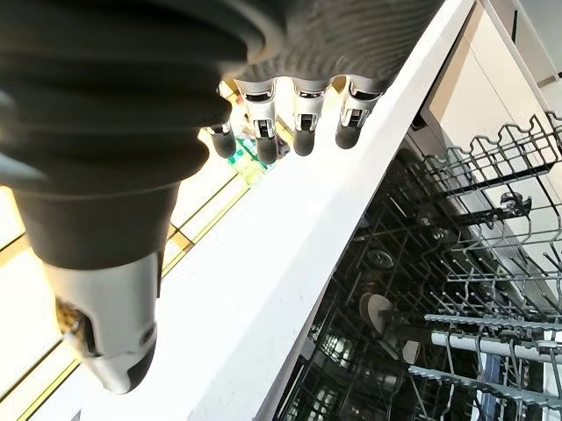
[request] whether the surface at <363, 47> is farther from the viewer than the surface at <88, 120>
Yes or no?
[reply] yes
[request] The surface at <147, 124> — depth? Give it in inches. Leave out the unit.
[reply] 2.0
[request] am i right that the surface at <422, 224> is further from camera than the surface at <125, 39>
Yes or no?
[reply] yes
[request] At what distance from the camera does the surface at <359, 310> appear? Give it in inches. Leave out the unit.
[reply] 17.0
